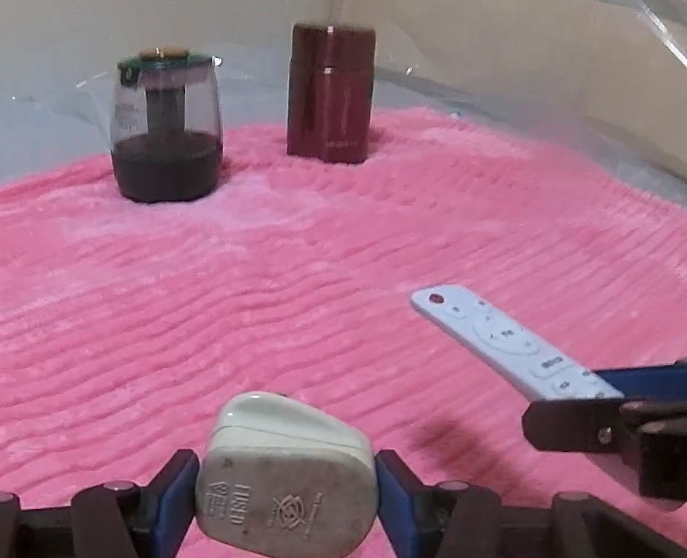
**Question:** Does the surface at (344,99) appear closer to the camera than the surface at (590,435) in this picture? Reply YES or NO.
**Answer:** NO

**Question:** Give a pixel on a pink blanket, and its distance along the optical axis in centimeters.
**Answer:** (79,339), 34 centimeters

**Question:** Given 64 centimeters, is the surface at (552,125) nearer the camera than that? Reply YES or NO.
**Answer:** NO

